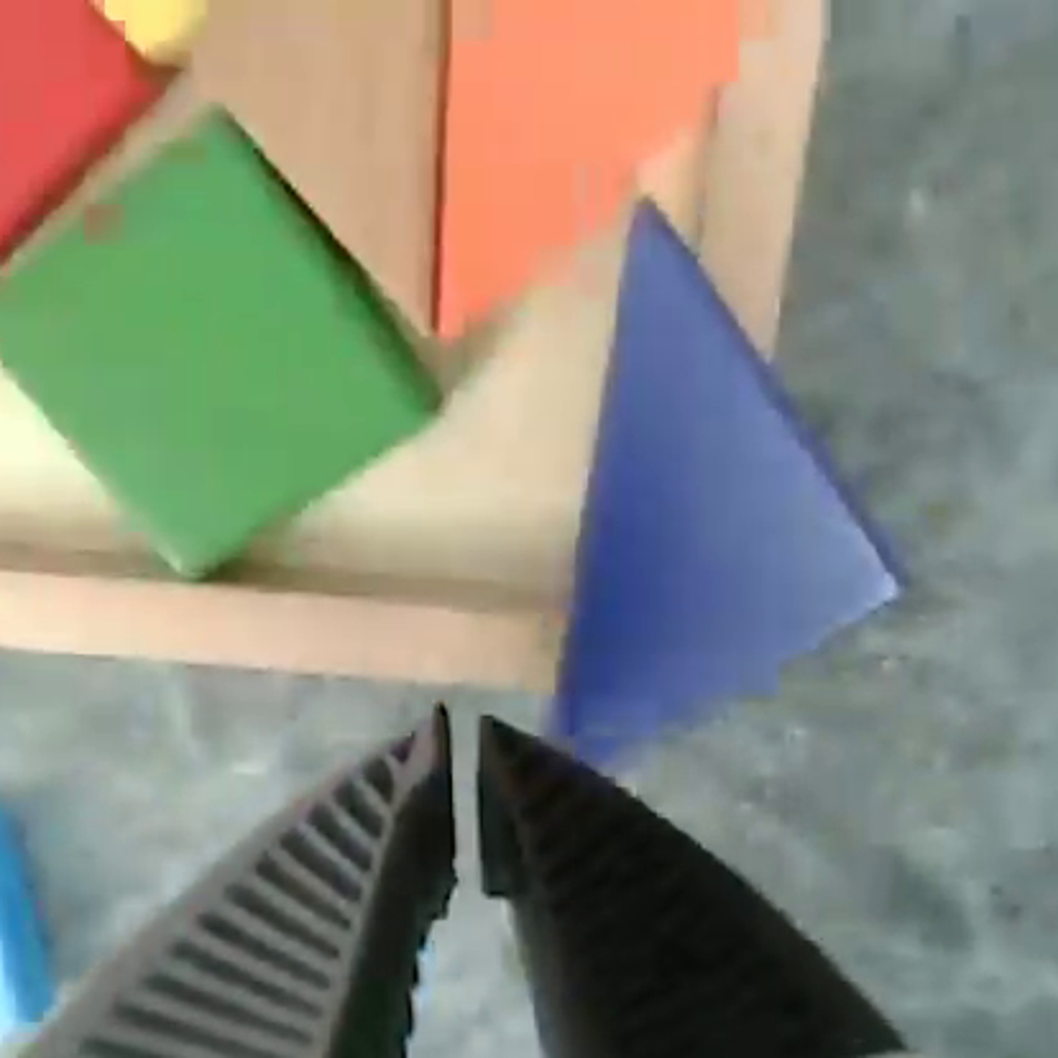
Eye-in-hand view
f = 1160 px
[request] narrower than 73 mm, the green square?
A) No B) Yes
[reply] B)
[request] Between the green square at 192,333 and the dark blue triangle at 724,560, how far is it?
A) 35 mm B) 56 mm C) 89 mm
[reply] B)
